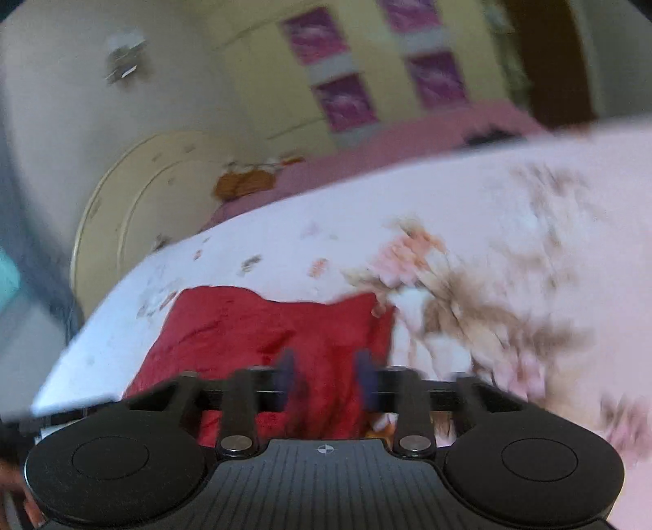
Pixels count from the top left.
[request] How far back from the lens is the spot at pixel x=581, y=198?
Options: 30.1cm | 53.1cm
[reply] 30.1cm
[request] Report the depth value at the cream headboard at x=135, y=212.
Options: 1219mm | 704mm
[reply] 1219mm
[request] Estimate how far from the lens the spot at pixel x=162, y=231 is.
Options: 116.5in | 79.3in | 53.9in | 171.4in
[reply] 53.9in
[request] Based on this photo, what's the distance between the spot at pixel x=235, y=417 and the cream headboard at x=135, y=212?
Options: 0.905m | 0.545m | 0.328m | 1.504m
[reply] 1.504m
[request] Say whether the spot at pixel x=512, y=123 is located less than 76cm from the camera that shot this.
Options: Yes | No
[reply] No
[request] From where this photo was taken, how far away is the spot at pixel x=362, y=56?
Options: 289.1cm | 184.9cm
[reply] 184.9cm
